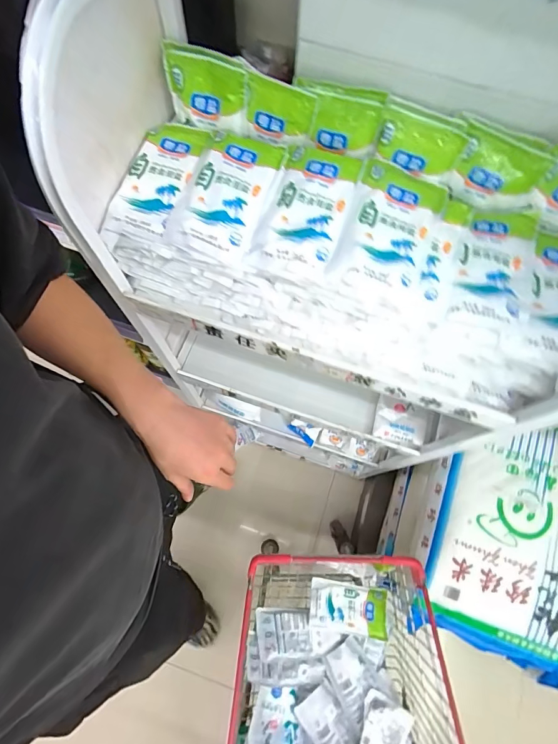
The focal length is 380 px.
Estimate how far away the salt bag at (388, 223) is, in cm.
44.9
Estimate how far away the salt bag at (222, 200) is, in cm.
46.7
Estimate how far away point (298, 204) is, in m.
0.443
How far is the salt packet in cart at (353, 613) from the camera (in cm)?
92.8
